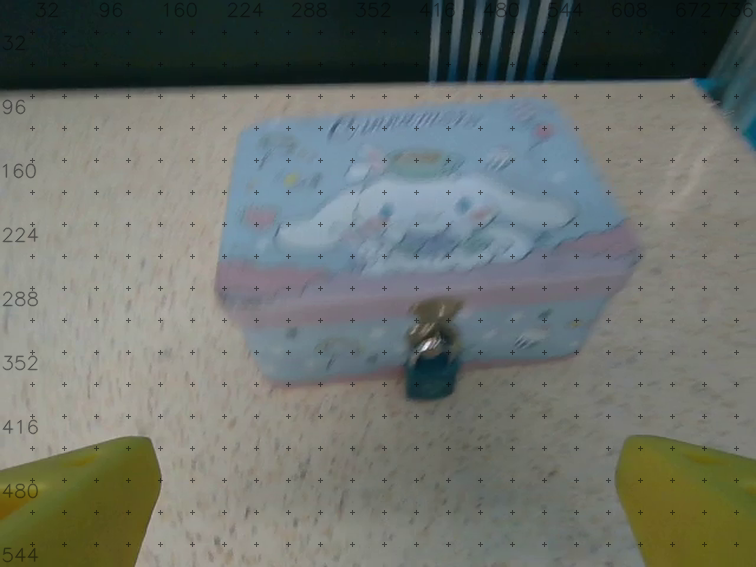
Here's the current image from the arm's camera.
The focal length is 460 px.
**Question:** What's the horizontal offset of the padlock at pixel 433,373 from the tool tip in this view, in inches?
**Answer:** 0.9 to the right

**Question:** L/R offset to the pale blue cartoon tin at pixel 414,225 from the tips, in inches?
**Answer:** 0.5 to the right

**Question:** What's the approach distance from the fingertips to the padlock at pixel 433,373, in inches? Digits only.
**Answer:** 4.1

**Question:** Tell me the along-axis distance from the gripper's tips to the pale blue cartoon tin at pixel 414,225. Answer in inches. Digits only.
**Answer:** 4.9

